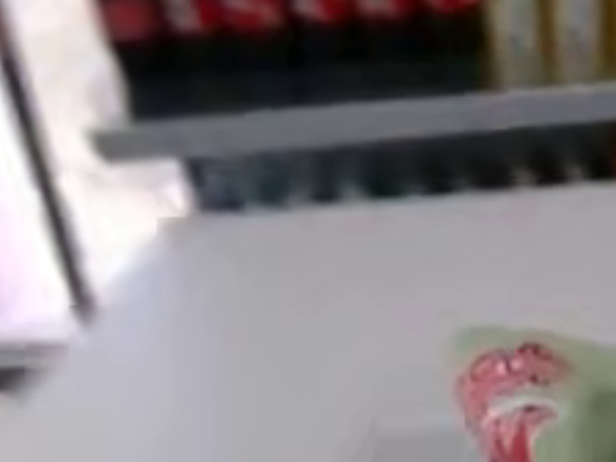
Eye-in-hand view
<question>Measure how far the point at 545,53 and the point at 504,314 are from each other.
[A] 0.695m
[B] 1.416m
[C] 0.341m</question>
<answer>[A] 0.695m</answer>
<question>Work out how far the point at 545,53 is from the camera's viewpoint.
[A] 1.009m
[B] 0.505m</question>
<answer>[A] 1.009m</answer>
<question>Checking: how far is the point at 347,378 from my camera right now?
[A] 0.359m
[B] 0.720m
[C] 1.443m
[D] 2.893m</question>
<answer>[A] 0.359m</answer>
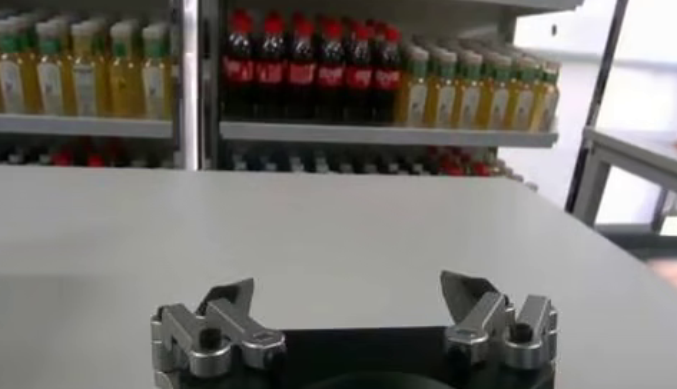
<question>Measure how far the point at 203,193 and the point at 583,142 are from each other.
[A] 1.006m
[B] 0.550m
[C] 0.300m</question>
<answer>[A] 1.006m</answer>
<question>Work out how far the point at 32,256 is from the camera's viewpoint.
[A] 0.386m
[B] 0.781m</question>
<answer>[A] 0.386m</answer>
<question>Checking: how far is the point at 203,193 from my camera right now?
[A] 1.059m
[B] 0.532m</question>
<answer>[B] 0.532m</answer>
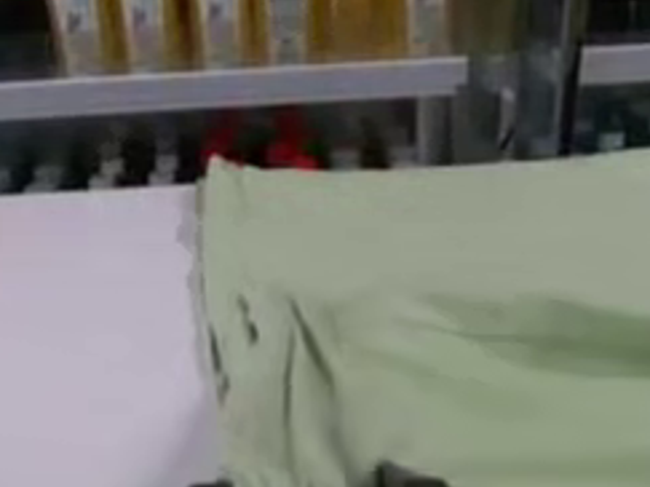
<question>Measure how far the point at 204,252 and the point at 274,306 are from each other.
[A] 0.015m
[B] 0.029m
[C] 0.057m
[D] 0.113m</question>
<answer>[C] 0.057m</answer>
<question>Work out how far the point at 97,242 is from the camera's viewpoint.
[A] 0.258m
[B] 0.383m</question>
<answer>[B] 0.383m</answer>
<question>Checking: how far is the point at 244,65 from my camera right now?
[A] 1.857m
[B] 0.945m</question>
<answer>[B] 0.945m</answer>
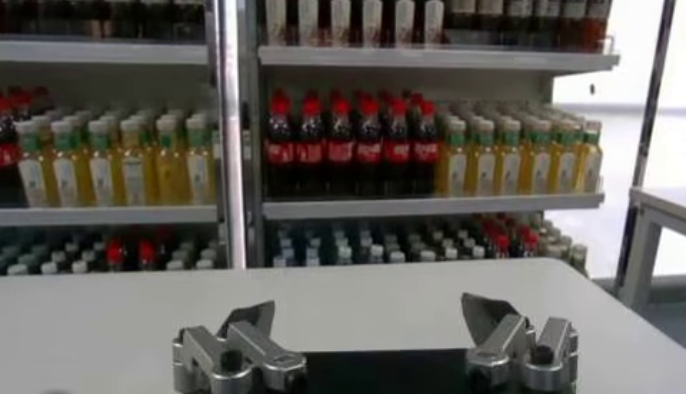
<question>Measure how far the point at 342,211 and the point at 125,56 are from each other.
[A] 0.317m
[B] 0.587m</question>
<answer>[B] 0.587m</answer>
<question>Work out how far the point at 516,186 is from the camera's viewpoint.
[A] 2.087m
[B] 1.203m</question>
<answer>[B] 1.203m</answer>
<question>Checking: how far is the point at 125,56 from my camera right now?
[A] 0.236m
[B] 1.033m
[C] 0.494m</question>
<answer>[B] 1.033m</answer>
